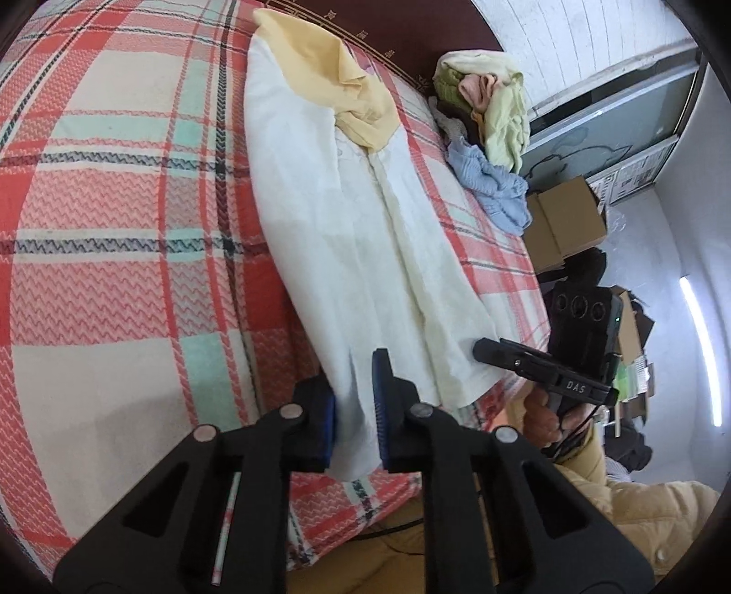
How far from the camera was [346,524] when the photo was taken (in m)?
0.110

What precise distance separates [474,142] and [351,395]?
513mm

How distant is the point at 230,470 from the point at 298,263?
0.087m

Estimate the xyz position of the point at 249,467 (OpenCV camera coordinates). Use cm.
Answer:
(-2.6, 4.4, 5.5)

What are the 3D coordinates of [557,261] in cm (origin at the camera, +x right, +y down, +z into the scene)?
(95.2, -12.7, 106.8)

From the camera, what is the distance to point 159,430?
0.076 metres

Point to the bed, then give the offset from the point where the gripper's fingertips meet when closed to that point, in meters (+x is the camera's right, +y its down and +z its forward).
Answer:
(114, 256), offset (-0.097, -0.048, -0.047)

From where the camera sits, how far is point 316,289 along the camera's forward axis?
0.395 ft

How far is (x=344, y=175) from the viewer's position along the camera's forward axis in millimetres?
201

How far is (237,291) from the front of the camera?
11.9 cm

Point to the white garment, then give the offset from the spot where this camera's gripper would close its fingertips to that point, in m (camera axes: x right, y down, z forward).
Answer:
(347,256), offset (-0.004, -0.054, 0.040)

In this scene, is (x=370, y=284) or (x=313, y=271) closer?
(x=313, y=271)

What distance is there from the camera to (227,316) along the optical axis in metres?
0.111

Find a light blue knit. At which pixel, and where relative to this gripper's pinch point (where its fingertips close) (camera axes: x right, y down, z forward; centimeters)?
(494,183), offset (24.0, -21.4, 28.7)

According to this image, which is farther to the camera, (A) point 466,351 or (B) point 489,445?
(A) point 466,351

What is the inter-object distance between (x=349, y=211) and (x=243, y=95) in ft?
0.401

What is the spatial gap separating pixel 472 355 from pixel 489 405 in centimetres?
7.8

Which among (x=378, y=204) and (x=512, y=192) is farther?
(x=512, y=192)

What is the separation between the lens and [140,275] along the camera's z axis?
0.293 feet

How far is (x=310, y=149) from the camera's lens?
0.581 ft
